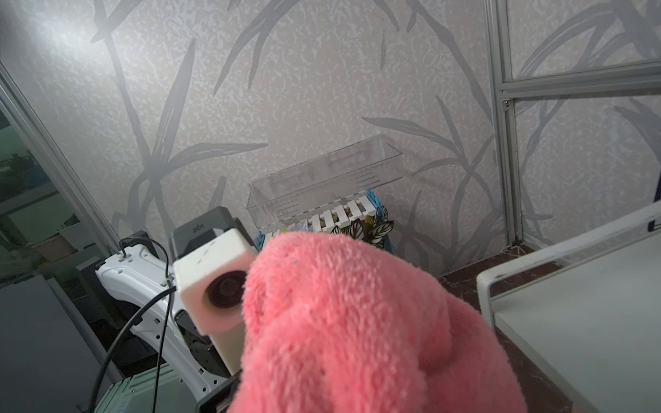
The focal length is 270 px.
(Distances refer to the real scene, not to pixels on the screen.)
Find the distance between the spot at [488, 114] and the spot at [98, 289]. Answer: 888 mm
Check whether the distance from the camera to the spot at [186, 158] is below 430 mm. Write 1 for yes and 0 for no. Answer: 0
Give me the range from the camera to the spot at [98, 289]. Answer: 397 mm
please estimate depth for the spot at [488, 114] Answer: 701 mm
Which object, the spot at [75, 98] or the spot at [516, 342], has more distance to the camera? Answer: the spot at [75, 98]
